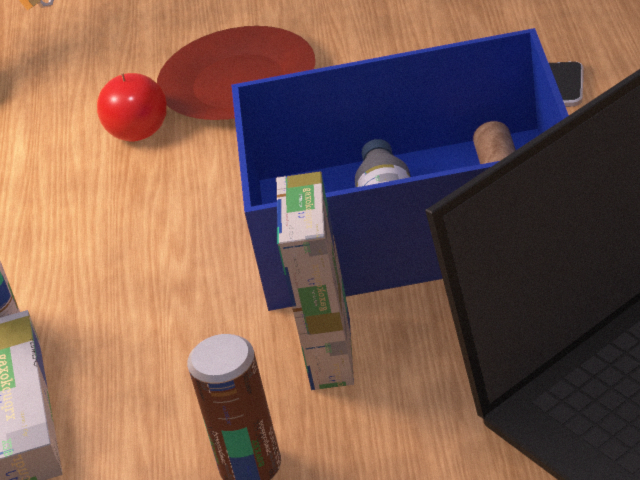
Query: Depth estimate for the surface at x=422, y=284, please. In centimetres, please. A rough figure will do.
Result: 144 centimeters.
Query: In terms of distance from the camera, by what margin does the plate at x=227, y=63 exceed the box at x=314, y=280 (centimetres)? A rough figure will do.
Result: 49 centimeters.
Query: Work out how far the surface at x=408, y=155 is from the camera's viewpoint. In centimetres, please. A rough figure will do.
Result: 158 centimeters.
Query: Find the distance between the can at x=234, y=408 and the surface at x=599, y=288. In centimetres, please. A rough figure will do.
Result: 33 centimeters.
